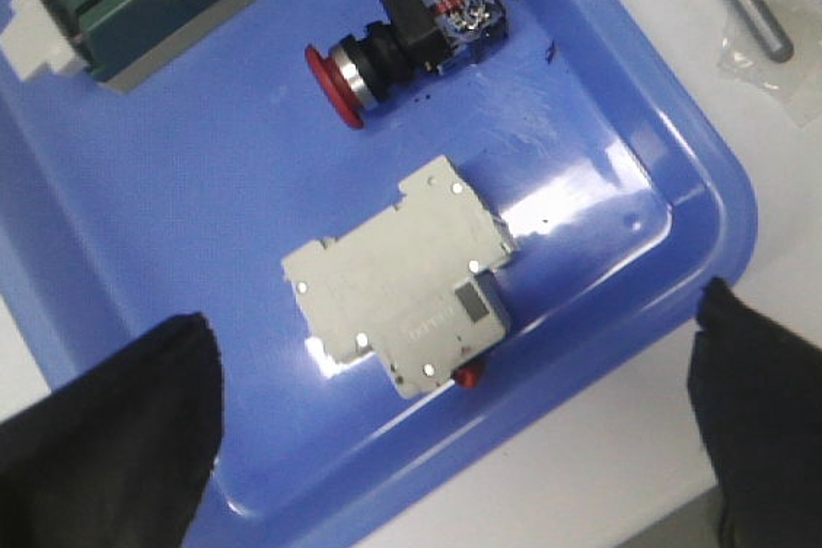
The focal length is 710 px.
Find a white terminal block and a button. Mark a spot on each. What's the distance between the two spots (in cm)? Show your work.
White terminal block: pixel (402, 298), depth ≈ 25.3 cm
Button: pixel (402, 35), depth ≈ 27.0 cm
Offset across the image ≈ 9.7 cm
Depth offset = 27.0 - 25.3 = 1.7 cm
Distance = √(offset across the image² + depth offset²) = √(9.7² + 1.7²) = 9.8 cm
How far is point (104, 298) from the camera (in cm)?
30.6
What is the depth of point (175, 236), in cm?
30.7
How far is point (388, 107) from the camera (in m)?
0.30
